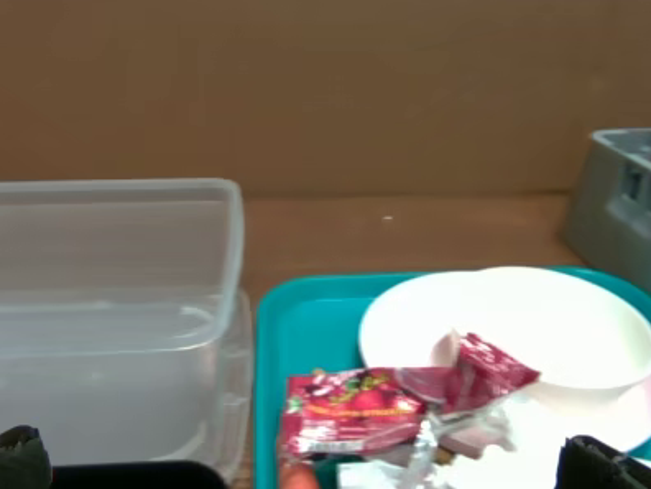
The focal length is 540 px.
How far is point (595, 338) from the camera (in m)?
0.346
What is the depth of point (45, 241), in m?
0.393
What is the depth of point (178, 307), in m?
0.413
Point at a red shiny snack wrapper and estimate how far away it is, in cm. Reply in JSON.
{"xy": [355, 410], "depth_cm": 29.4}
